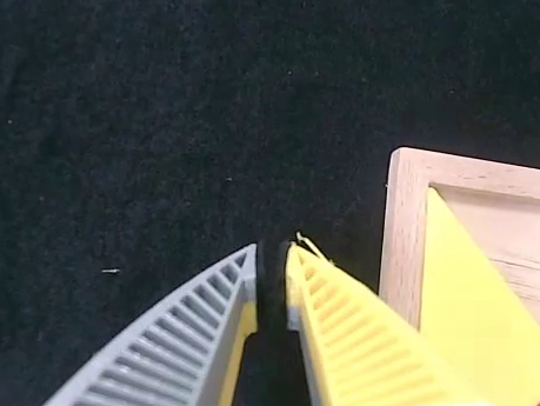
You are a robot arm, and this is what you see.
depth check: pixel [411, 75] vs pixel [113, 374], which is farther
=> As for pixel [411, 75] and pixel [113, 374], the farther away is pixel [411, 75].
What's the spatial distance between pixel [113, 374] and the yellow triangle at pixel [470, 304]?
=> distance from pixel [113, 374] to the yellow triangle at pixel [470, 304] is roughly 4.6in
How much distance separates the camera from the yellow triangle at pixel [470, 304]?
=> In this image, the depth of the yellow triangle at pixel [470, 304] is roughly 6.5in.
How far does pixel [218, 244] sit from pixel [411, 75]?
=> The direct distance between pixel [411, 75] and pixel [218, 244] works out to 3.4in.
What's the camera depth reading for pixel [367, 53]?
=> The depth of pixel [367, 53] is 7.0in.
